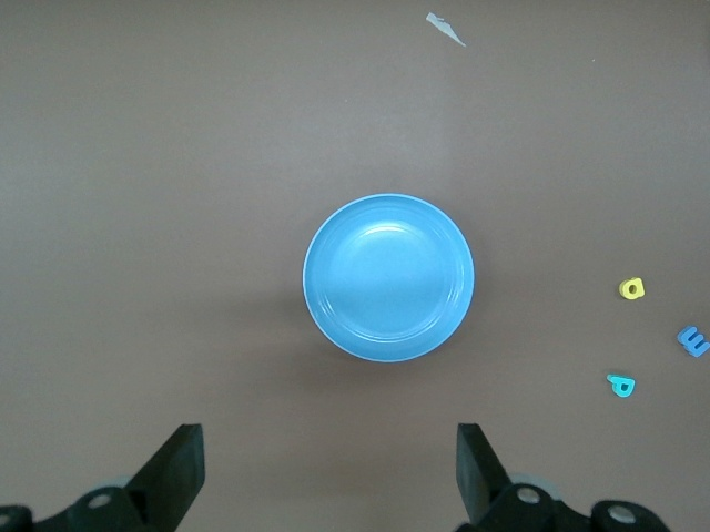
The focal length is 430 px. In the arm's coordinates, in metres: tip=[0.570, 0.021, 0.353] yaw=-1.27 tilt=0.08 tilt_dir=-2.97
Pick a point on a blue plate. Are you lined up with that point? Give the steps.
Blue plate: pixel (388, 266)
Going straight down, the gripper lands at: (352, 273)
Gap right in the image ≈ 0.043 m
Gap up in the image ≈ 0.008 m
Image right, in the arm's axes = (cos(yaw), sin(yaw)) = (cos(-1.27), sin(-1.27)) = (0.296, -0.955)
Image up, in the arm's axes = (-sin(yaw), cos(yaw)) = (0.955, 0.296)
Move = gap right · image right + gap up · image up = 0.043 · (0.296, -0.955) + 0.008 · (0.955, 0.296) = (0.020, -0.039) m
New position = tip + move = (0.570, 0.021) + (0.020, -0.039) = (0.590, -0.018) m
Length of the move = √(0.020² + (-0.039)²) = 0.044 m
Lined up (within 0.02 m)? 0.044 ≥ 0.02, so no
